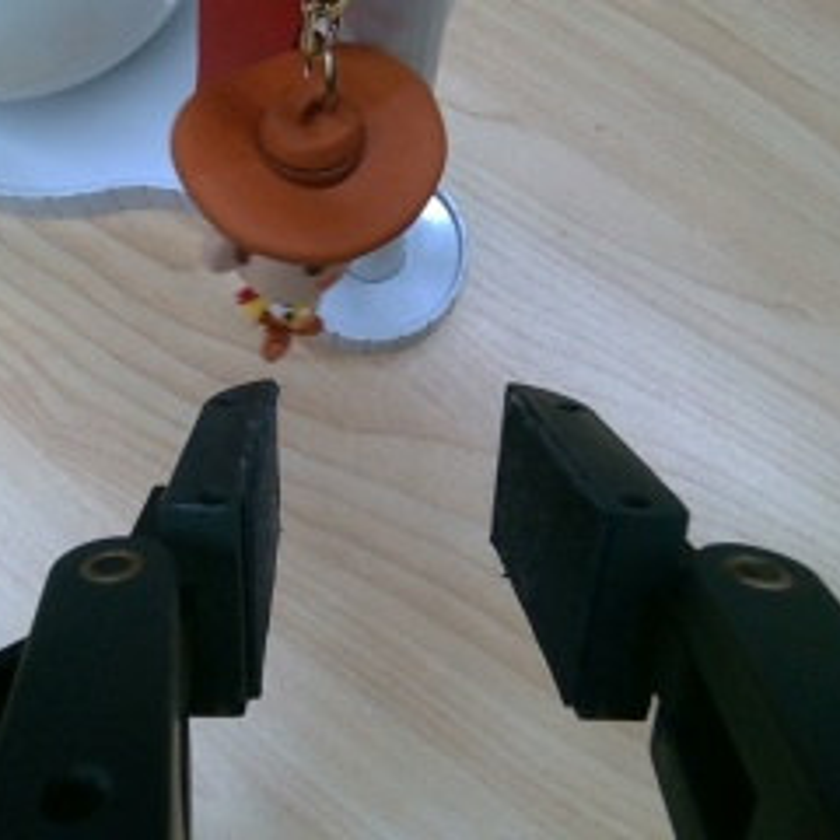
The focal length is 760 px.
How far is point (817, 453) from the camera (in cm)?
23.7
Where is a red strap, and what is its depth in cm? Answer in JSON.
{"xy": [243, 43], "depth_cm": 11.5}
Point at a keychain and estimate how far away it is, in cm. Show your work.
Location: (309, 138)
Opposite edges: (207, 83), (373, 248)
Span in the image = sqrt((373 - 207)**2 + (248 - 83)**2) = 234 px
Actual span ~ 3.5 cm
Distance from the camera = focal length * actual span / span in the image = 760 * 3.5 / 234 = 11.4 cm
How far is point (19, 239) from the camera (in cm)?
25.1
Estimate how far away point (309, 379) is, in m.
0.24
